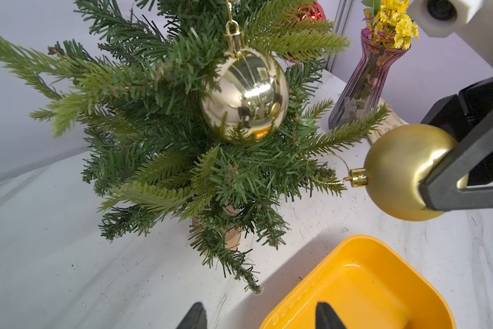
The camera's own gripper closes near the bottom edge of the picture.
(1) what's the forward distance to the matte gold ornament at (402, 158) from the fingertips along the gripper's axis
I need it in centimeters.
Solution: 6.9 centimeters
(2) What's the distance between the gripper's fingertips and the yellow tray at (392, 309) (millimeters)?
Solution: 358 millimeters
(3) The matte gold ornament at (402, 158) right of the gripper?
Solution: yep
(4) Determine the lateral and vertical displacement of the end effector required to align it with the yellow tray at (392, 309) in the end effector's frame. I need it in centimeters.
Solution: right 19.1 centimeters, down 24.4 centimeters
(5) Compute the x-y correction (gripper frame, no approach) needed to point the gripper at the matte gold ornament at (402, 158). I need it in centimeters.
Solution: right 7.9 centimeters, up 3.3 centimeters
